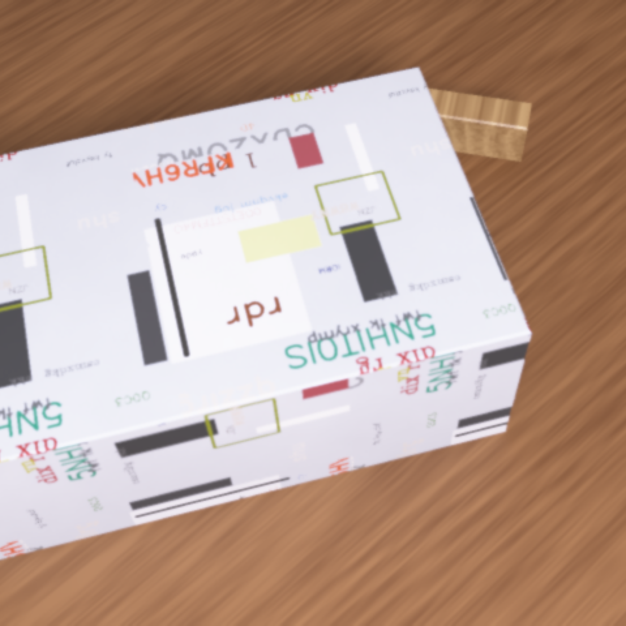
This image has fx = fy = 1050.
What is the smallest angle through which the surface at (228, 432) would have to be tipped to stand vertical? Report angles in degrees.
~0°.
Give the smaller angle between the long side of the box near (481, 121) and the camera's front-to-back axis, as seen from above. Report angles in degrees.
~73°.
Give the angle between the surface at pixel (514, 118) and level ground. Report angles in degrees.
~0°.
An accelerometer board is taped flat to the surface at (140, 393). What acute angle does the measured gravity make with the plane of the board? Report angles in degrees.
~90°.
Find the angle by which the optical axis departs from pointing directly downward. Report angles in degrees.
~32°.
